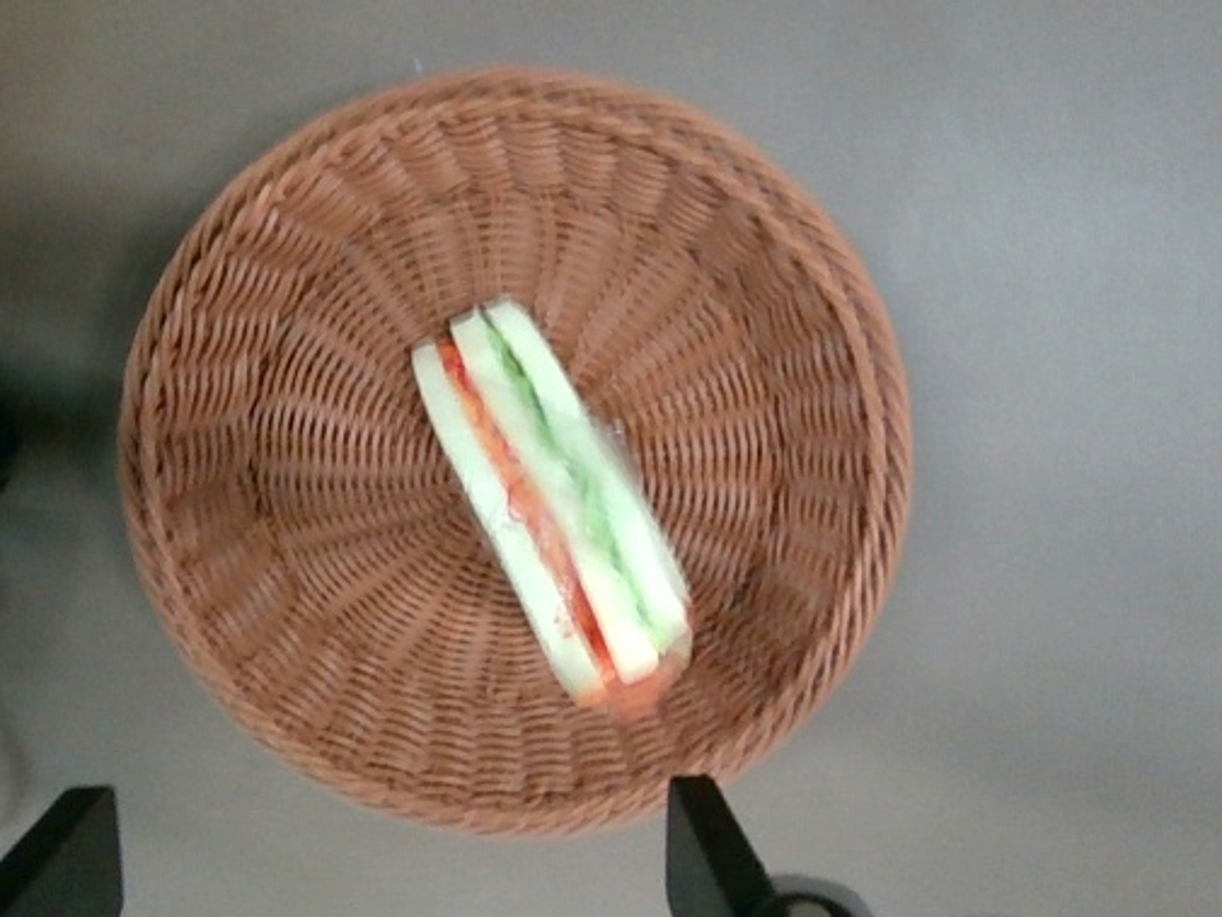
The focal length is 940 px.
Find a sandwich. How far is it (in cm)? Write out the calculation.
Location: (560, 506)
Endpoints: (492, 544), (633, 474)
Apparent span = √((633 - 492)² + (544 - 474)²) = 157 px
True span ≈ 5.3 cm
Distance from the camera = focal length · true span / apparent span = 940 · 5.3 / 157 = 31.7 cm
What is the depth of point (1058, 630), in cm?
41.0
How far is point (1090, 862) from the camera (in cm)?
43.9
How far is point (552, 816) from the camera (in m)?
0.382
